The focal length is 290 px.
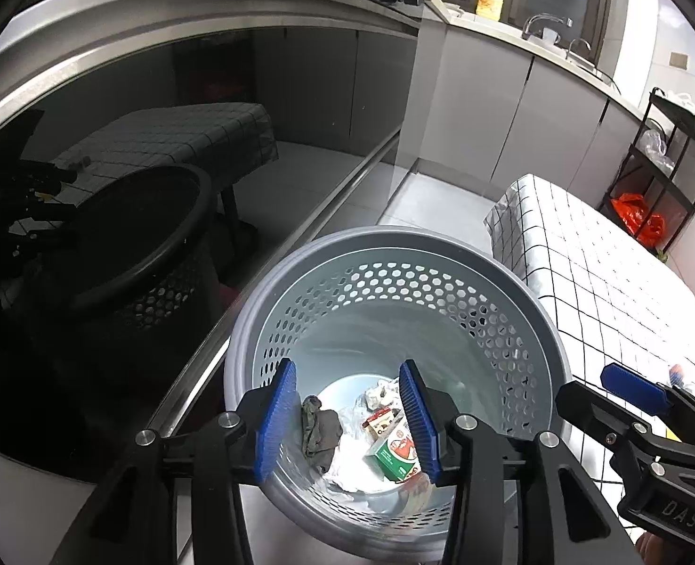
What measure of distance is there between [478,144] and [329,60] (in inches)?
41.00

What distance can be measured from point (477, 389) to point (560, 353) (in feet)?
0.41

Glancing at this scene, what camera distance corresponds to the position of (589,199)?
3.018ft

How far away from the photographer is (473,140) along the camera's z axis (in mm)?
1047

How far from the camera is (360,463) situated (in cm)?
31.2

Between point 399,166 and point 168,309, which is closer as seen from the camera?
point 168,309

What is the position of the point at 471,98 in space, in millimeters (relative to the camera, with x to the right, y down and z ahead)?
(497, -751, 922)

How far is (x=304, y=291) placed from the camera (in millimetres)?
250

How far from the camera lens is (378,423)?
0.35 meters

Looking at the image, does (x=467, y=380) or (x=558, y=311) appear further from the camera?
(x=467, y=380)

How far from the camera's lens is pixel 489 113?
0.93 meters

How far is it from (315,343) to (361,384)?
144 mm

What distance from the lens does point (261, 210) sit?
28.0 centimetres

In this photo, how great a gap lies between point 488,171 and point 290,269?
1215mm

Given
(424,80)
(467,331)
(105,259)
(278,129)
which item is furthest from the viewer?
(424,80)

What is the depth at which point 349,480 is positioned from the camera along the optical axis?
0.30 m

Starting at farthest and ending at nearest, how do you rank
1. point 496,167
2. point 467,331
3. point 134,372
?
point 496,167 > point 467,331 > point 134,372

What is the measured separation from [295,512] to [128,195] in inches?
7.95

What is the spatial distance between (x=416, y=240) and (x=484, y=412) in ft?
0.66

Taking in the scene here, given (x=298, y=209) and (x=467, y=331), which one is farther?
(x=298, y=209)

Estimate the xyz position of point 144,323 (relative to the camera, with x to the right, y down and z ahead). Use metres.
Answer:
(-0.154, 0.030, 0.179)

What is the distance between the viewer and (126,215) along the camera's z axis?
0.450ft

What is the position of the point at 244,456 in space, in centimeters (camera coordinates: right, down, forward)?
(-2.8, 4.6, 6.4)
